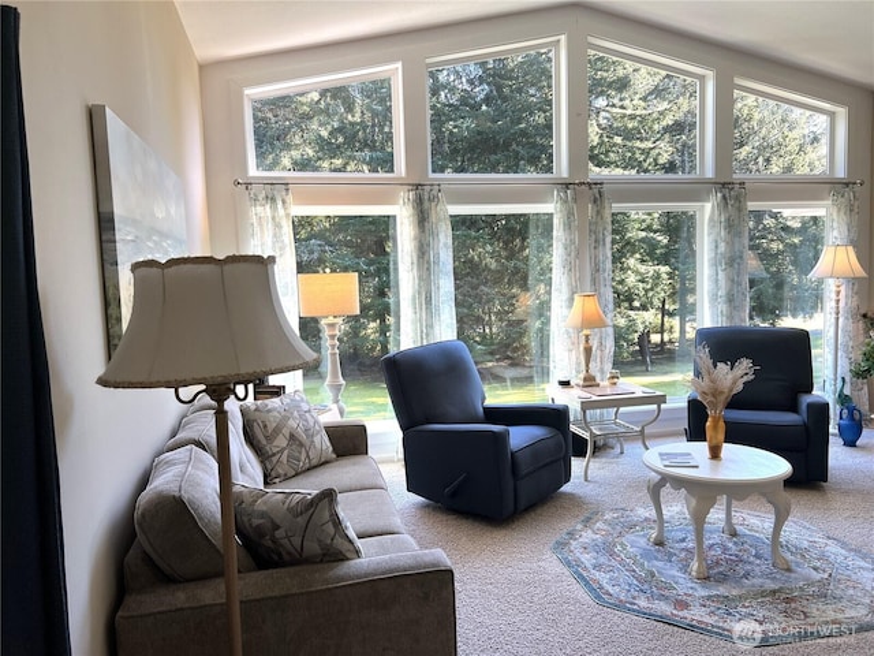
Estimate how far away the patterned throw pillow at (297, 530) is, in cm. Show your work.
Endpoints: (236, 533), (356, 533)
Physical span ≈ 33.7 cm
Apparent span = 356 - 236 = 120 px
Focal length ≈ 630 px
Depth = focal length * physical span / apparent span = 630 * 33.7 / 120 = 176.9 cm
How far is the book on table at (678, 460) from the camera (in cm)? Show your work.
Endpoints: (659, 459), (695, 460)
Physical span ≈ 17.3 cm
Apparent span = sqrt((695 - 659)^2 + (460 - 459)^2) = 36 px
Depth = focal length * physical span / apparent span = 630 * 17.3 / 36 = 302.8 cm
